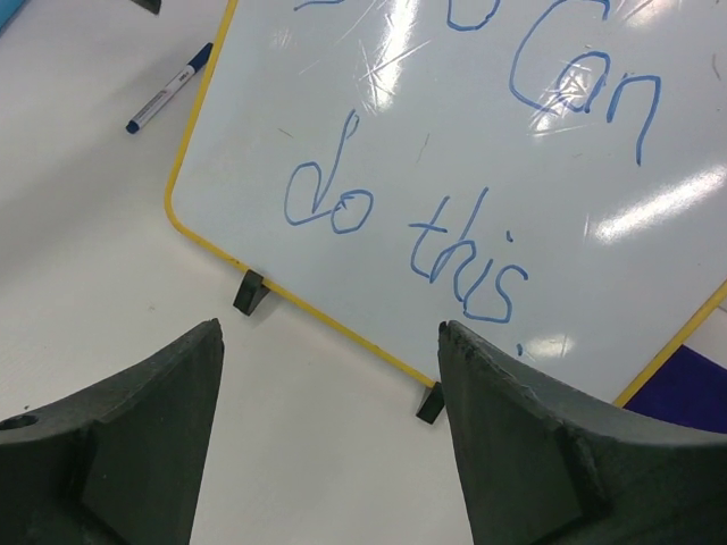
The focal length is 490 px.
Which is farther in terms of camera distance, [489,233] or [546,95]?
[489,233]

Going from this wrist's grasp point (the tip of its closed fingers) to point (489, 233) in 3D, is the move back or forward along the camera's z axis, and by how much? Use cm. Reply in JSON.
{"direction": "forward", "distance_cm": 16.0}

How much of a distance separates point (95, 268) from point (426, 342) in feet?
0.841

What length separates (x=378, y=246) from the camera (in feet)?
1.081

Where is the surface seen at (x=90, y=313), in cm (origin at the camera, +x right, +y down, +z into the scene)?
(-20.2, 3.1, 35.0)

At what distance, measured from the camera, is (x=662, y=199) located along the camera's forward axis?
0.279 meters

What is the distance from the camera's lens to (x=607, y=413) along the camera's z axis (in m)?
0.084

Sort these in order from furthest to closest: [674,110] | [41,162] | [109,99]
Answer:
[109,99], [41,162], [674,110]

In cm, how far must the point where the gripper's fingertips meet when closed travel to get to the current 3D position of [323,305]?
20.4

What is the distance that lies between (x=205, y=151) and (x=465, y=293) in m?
0.205

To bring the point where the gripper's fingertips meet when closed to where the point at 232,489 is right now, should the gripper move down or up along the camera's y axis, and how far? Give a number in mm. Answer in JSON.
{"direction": "down", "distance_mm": 125}

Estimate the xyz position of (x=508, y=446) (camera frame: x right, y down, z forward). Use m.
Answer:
(0.026, 0.032, 0.090)

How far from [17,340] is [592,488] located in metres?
0.382

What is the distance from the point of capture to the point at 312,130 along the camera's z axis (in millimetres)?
318

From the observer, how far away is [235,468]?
1.053 ft

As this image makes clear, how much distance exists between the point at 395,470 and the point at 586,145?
0.241 m

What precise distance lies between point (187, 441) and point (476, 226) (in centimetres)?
23.7

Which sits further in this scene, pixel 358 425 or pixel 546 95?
pixel 358 425

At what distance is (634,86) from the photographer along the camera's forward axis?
268 mm

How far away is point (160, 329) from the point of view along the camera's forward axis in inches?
13.97

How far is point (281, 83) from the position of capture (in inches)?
12.41

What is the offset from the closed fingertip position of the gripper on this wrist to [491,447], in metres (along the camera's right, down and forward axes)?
(0.036, 0.018, -0.049)

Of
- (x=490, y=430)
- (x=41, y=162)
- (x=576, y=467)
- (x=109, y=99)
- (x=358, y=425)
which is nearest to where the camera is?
(x=576, y=467)

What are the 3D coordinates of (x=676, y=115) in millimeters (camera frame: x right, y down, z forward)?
(164, -83, 267)

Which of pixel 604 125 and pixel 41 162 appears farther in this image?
pixel 41 162

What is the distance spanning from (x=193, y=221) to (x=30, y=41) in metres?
0.297

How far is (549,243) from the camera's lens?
11.86 inches
